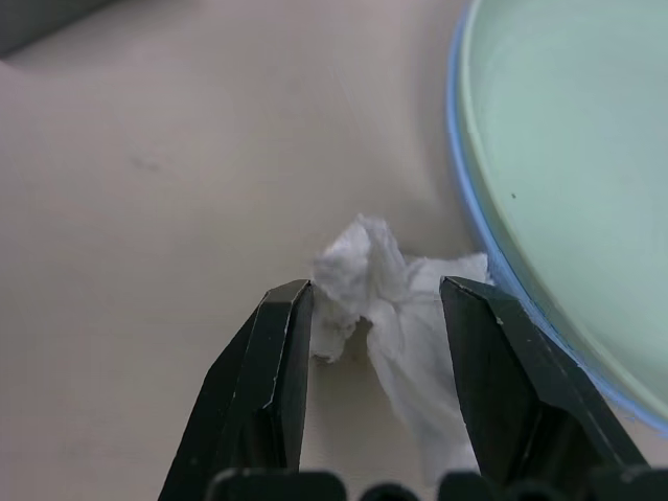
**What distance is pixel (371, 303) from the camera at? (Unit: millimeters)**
The depth is 101 mm.

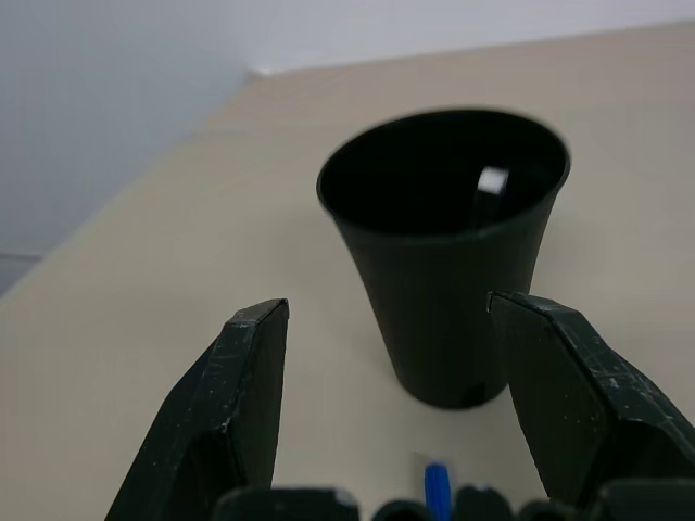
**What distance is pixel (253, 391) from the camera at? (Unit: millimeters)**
The depth is 69 mm.

